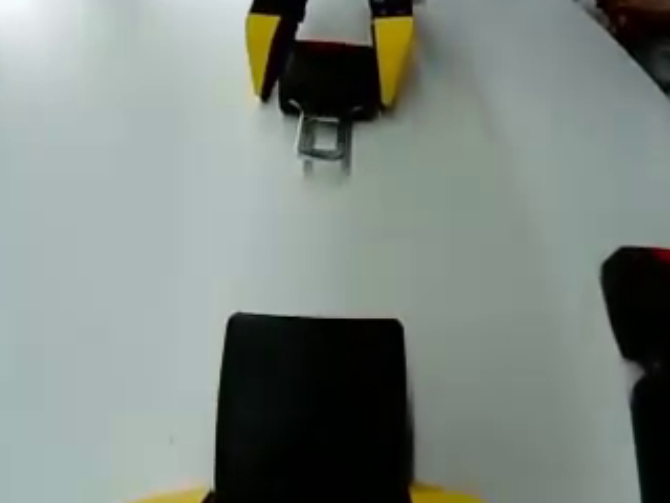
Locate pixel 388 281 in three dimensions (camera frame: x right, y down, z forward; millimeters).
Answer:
(20, 11, 166)

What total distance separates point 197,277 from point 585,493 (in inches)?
6.49

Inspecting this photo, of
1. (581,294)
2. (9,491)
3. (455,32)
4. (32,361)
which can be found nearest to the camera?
(9,491)

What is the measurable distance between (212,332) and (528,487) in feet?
0.402

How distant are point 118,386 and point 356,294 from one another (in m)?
0.093

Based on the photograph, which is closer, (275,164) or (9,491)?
(9,491)

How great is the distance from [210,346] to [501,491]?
0.111 meters

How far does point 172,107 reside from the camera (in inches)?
9.05

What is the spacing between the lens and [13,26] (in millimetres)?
347

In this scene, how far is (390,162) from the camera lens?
8.10 inches

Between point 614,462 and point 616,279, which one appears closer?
point 614,462

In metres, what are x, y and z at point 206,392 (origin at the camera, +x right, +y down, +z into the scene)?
(-0.042, 0.047, 0.138)

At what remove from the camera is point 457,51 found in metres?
0.280

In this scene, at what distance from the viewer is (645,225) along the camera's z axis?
19.4 cm

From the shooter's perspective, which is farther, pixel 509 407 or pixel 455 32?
pixel 455 32

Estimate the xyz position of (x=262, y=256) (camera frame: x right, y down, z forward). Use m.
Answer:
(-0.028, 0.002, 0.171)

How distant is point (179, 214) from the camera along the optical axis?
18.3 cm

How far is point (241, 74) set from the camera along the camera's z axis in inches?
9.85

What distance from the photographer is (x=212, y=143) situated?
0.692ft

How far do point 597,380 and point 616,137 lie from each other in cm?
17.3

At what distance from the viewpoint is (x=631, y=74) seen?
0.301 m

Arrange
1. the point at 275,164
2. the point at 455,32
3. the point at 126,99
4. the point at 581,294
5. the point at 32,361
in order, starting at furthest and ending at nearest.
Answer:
the point at 455,32 → the point at 126,99 → the point at 275,164 → the point at 581,294 → the point at 32,361

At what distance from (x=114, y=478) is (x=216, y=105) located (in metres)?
0.192
